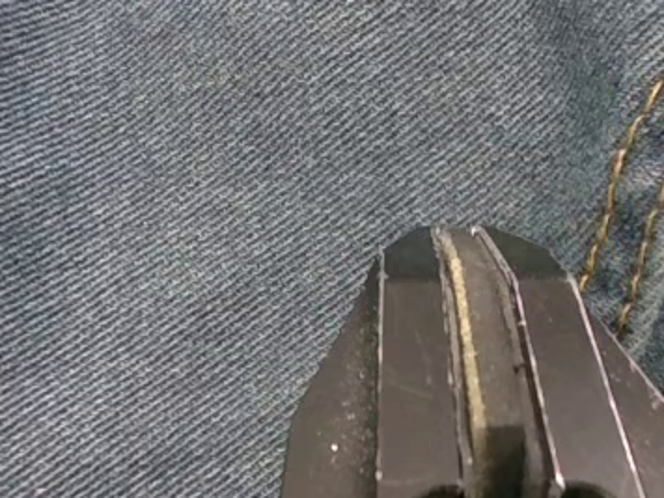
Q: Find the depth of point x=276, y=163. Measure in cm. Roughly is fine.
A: about 10 cm
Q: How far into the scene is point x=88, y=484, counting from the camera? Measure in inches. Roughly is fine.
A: about 4 in
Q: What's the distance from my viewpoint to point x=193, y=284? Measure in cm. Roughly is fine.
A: about 10 cm
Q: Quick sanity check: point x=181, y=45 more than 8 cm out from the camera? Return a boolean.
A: true
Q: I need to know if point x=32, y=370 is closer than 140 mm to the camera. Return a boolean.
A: true
